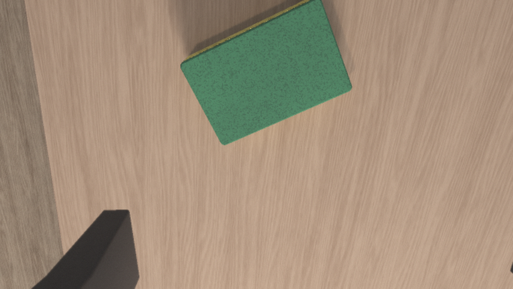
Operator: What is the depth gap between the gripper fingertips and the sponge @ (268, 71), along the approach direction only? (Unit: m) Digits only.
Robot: 0.178
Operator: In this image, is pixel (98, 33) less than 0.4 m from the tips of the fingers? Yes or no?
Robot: Yes
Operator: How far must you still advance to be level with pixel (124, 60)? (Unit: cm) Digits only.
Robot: 20.9
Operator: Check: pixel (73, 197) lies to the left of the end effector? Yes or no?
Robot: Yes
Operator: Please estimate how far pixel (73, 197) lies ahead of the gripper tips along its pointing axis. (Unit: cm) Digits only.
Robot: 21.3
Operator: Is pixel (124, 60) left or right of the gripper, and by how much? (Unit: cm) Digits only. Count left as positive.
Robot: +11.5
